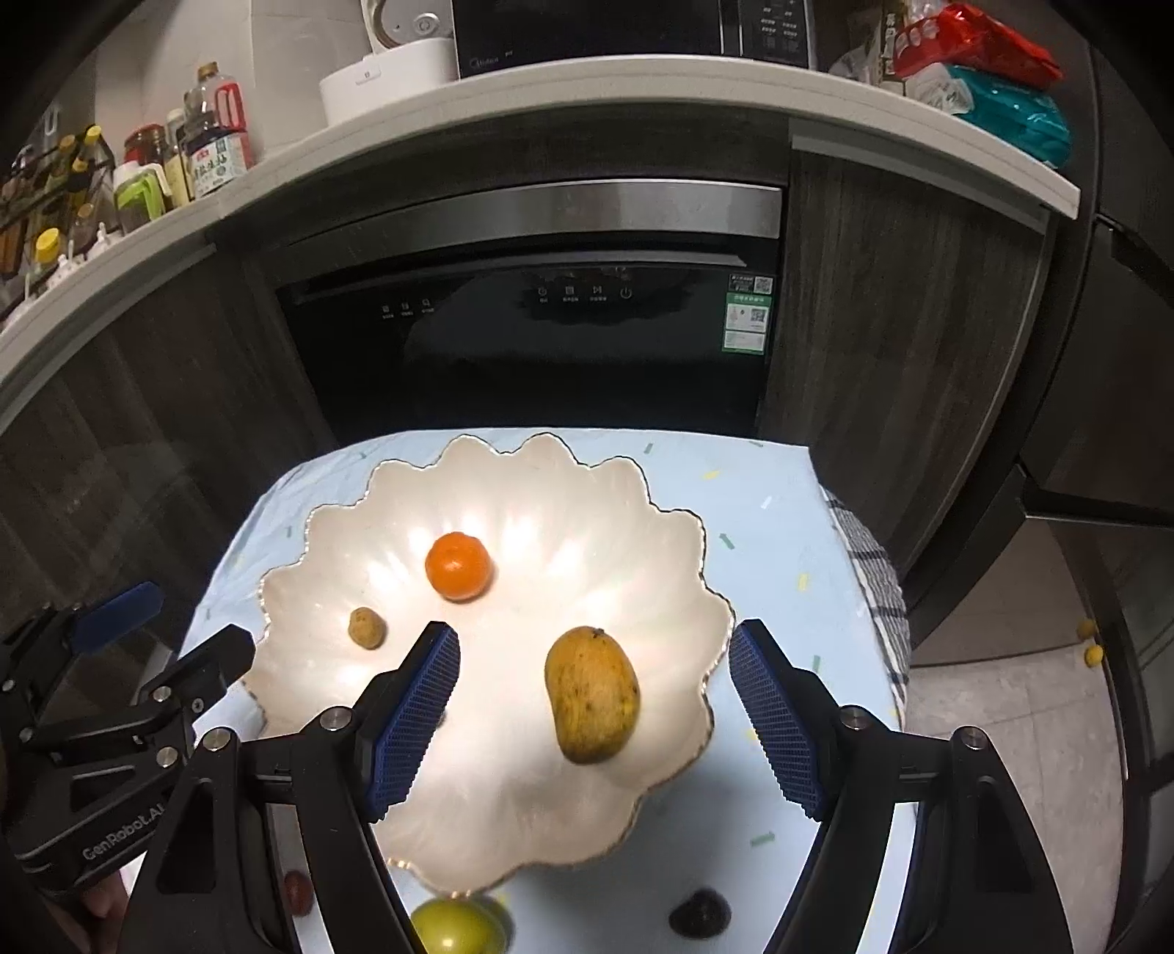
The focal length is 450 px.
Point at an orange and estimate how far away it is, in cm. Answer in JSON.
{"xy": [458, 564], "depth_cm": 27.8}
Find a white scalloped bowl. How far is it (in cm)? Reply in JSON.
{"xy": [580, 544], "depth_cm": 30.3}
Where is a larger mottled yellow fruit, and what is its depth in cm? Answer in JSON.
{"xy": [593, 687], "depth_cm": 21.3}
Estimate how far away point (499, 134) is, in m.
0.290
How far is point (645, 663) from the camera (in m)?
0.245
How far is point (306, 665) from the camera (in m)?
0.236
